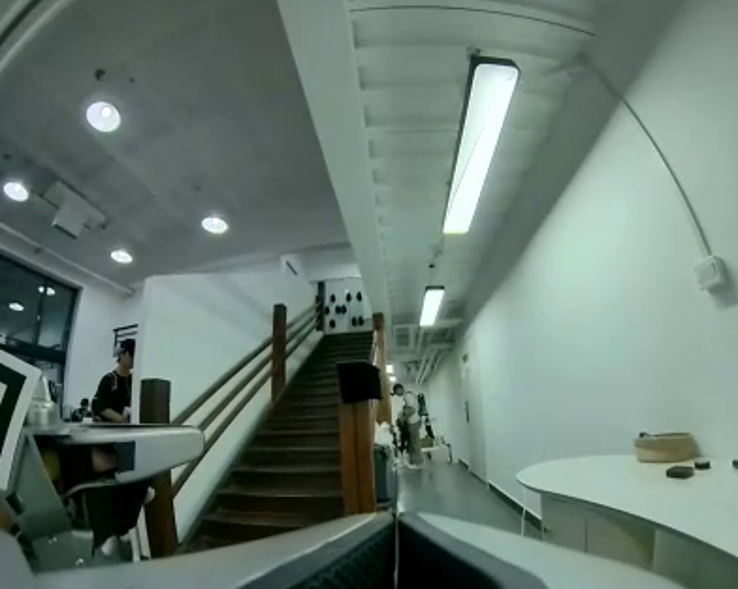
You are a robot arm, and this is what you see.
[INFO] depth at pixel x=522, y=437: 201.1 centimetres
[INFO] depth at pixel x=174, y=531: 130.0 centimetres
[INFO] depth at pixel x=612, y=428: 97.7 centimetres
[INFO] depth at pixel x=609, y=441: 98.5 centimetres
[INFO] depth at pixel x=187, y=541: 136.7 centimetres
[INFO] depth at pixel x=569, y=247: 147.0 centimetres
